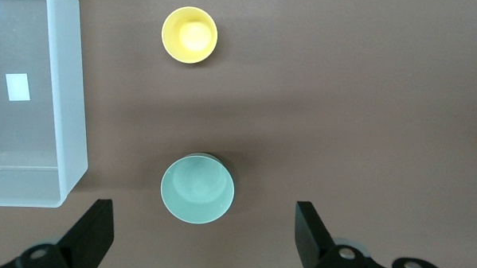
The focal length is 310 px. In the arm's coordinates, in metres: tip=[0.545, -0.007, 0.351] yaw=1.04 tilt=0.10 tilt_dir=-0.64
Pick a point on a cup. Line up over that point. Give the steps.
Cup: pixel (189, 36)
Going straight down, the gripper lands at: (221, 85)
Gap right in the image ≈ -0.050 m
Gap up in the image ≈ 0.083 m
Image right, in the arm's axes = (cos(yaw), sin(yaw)) = (cos(1.04), sin(1.04)) = (0.506, 0.862)
Image up, in the arm's axes = (-sin(yaw), cos(yaw)) = (-0.862, 0.506)
Move = gap right × image right + gap up × image up = -0.050 × (0.506, 0.862) + 0.083 × (-0.862, 0.506) = (-0.097, -0.001) m
Target = tip + move = (0.545, -0.007) + (-0.097, -0.001) = (0.448, -0.008) m
Distance to move = √((-0.097)² + (-0.001)²) = 0.097 m
Lined up to begin with (within 0.02 m)? 0.097 ≥ 0.02, so no
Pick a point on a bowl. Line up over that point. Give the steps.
Bowl: pixel (197, 188)
Going straight down, the gripper lands at: (221, 85)
Gap right in the image ≈ -0.047 m
Gap up in the image ≈ -0.186 m
Image right, in the arm's axes = (cos(yaw), sin(yaw)) = (cos(1.04), sin(1.04)) = (0.506, 0.862)
Image up, in the arm's axes = (-sin(yaw), cos(yaw)) = (-0.862, 0.506)
Move = gap right × image right + gap up × image up = -0.047 × (0.506, 0.862) + (-0.186) × (-0.862, 0.506) = (0.137, -0.135) m
Target = tip + move = (0.545, -0.007) + (0.137, -0.135) = (0.682, -0.142) m
Distance to move = √(0.137² + (-0.135)²) = 0.192 m
Lined up to begin with (within 0.02 m)? 0.192 ≥ 0.02, so no
